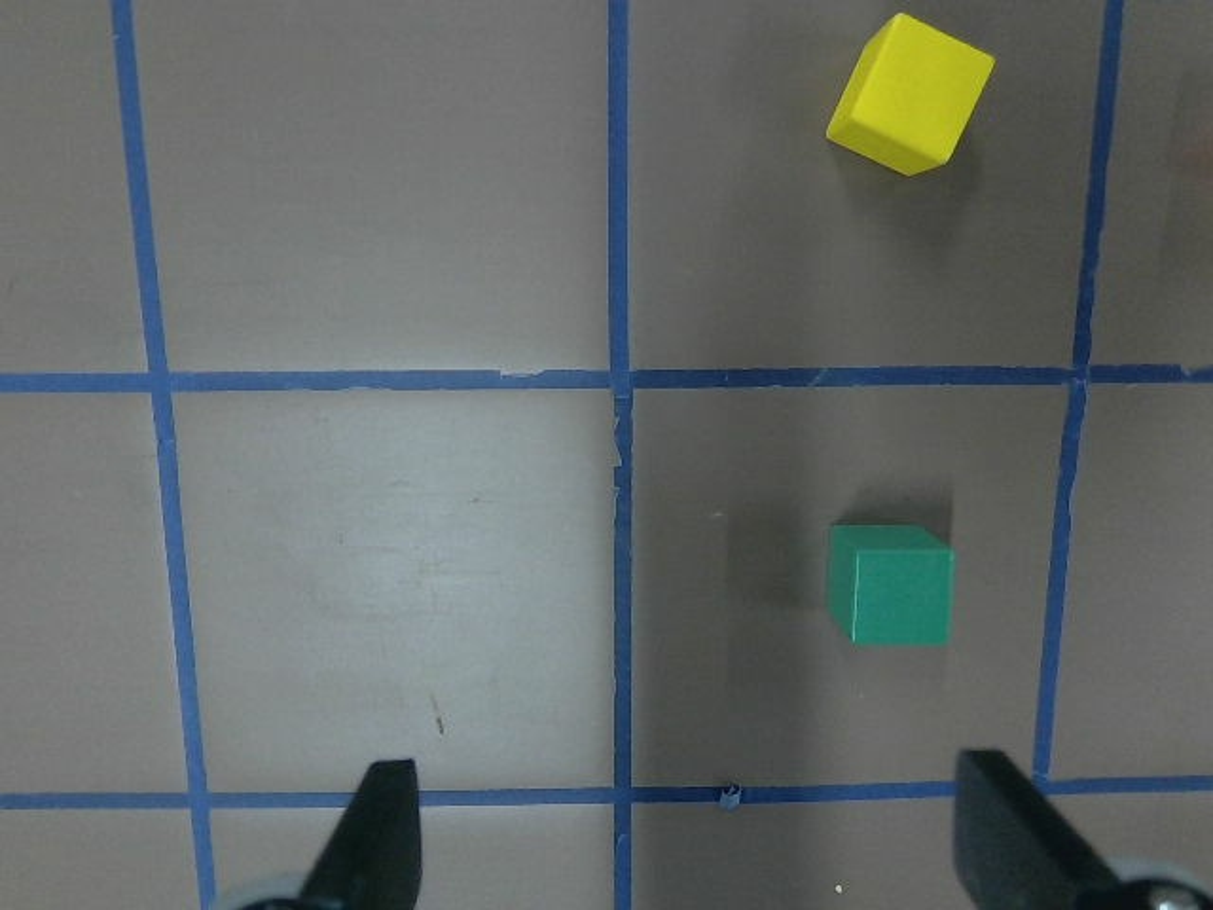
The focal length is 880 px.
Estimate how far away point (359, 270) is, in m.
0.445
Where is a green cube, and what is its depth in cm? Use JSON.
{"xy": [891, 584], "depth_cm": 42.9}
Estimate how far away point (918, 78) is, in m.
0.385
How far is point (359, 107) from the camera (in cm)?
43.0
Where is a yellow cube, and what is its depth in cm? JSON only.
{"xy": [912, 95], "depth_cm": 38.7}
